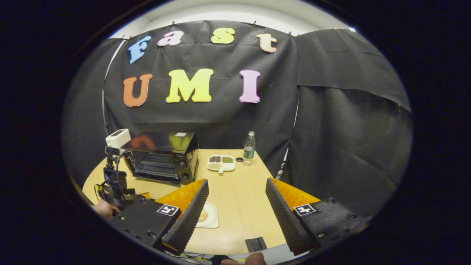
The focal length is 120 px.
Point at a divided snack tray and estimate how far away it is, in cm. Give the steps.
Pixel: (221, 161)
Opposite edges: (207, 163), (234, 163)
Apparent size = 234 − 207 = 27 px
Real size ≈ 15.0 cm
Depth = focal length × real size ÷ apparent size = 120 × 15.0 ÷ 27 = 66.7 cm
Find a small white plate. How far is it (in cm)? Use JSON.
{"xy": [210, 223], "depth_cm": 28.2}
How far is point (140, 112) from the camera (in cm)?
70.6
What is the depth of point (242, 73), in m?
0.81
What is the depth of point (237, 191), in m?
0.46
